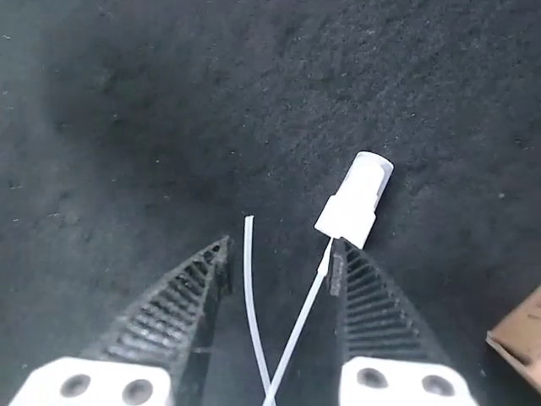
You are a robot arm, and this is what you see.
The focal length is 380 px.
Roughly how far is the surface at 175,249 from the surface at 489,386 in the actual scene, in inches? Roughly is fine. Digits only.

7

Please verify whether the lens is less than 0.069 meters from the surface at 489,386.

Nope.

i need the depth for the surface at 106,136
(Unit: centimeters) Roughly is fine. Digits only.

24

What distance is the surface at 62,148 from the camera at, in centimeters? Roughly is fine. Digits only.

24

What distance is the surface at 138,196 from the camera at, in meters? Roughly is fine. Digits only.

0.22

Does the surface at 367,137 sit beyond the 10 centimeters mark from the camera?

Yep.

